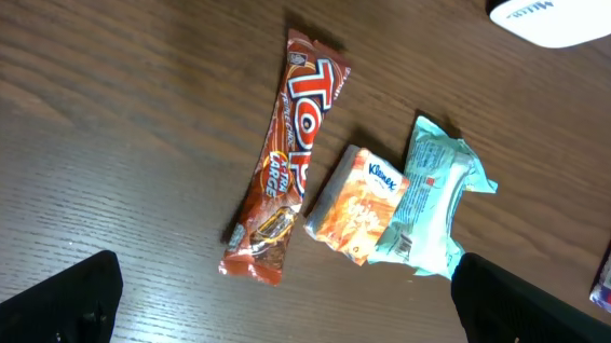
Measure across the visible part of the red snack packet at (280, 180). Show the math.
Actual size ~ 17.0 cm
Edges: (252, 276), (321, 44)
Apparent size = sqrt((321 - 252)**2 + (276 - 44)**2) = 242 px
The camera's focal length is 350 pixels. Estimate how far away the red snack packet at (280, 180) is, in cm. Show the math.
Distance = focal length * actual size / apparent size = 350 * 17.0 / 242 = 24.6 cm
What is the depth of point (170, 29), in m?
0.227
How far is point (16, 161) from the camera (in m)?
0.212
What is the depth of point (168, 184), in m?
0.240
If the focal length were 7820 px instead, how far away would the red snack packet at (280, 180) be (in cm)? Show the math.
Distance = focal length * actual size / apparent size = 7820 * 17.0 / 242 = 549.3 cm
